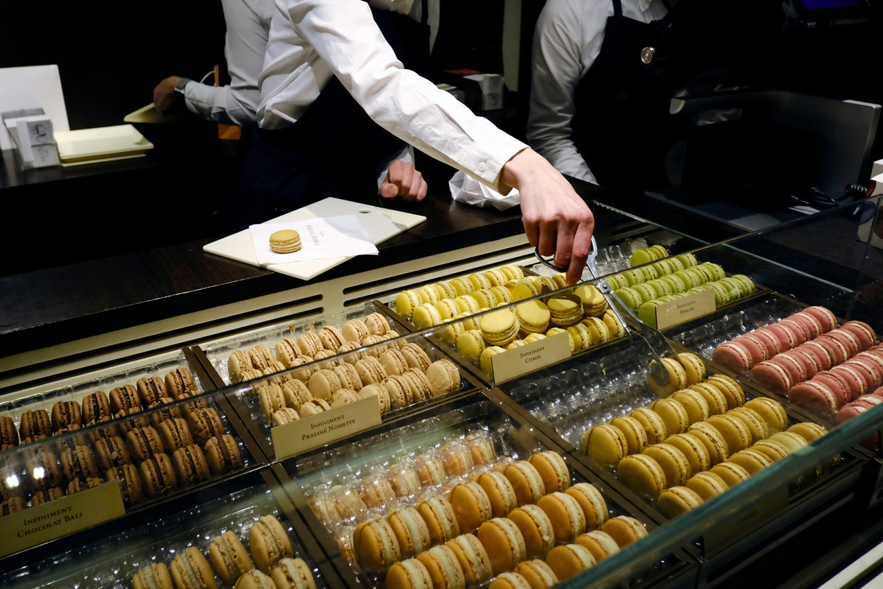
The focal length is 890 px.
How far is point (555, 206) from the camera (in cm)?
87.4
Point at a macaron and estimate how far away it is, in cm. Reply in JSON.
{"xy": [534, 529], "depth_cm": 72.5}
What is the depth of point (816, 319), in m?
0.98
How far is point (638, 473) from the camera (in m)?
0.78
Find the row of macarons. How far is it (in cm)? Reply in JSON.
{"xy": [358, 386], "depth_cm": 84.4}
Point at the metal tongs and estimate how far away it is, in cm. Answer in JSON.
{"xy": [611, 299], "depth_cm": 93.0}
